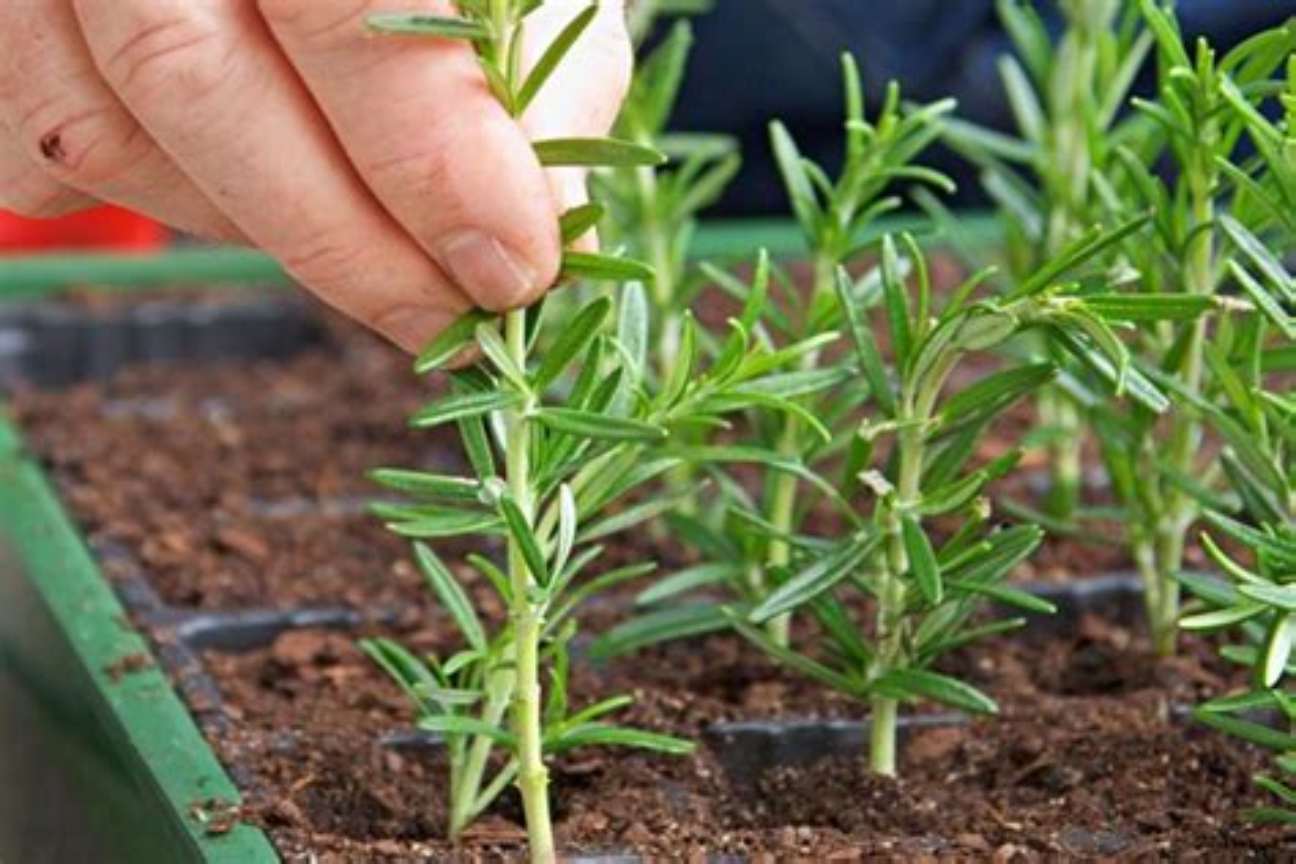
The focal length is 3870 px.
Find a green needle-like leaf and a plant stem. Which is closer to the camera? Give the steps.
Green needle-like leaf: pixel (597, 425), depth ≈ 52.8 cm
Plant stem: pixel (1185, 422), depth ≈ 62.9 cm
Comparison: 52.8 < 62.9
Closer to the camera: green needle-like leaf
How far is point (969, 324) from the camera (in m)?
0.548
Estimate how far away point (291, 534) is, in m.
0.720
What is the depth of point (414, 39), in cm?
50.8
